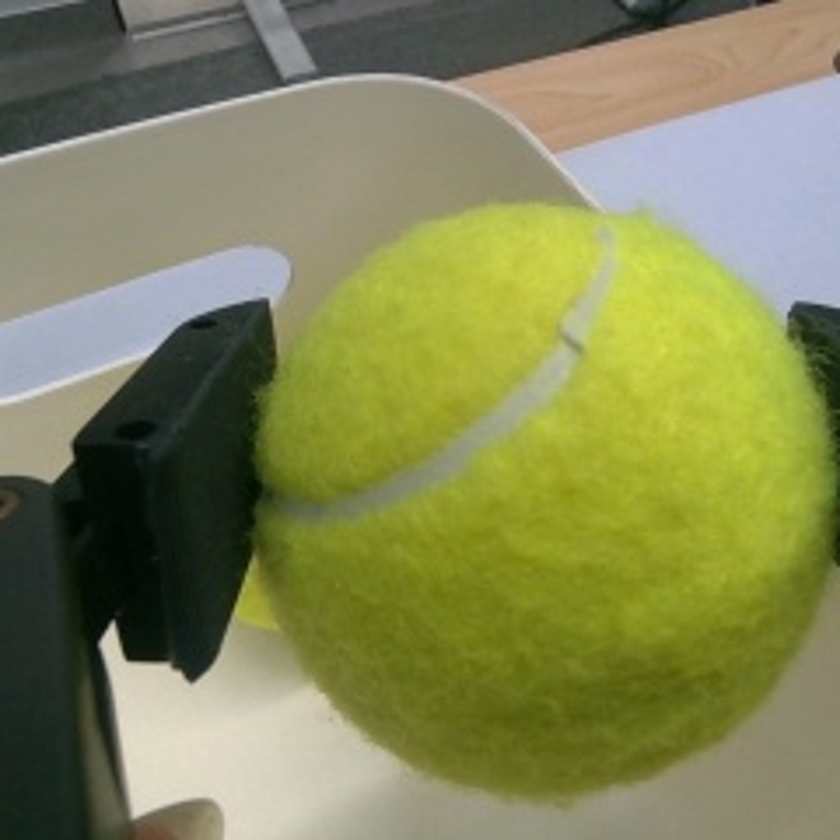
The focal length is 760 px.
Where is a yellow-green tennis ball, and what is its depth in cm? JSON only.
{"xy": [544, 509], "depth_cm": 7.4}
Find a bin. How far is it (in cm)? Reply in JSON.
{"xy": [176, 159], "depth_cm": 15.8}
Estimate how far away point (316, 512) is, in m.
0.086
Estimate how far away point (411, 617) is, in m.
0.079
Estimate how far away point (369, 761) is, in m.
0.221
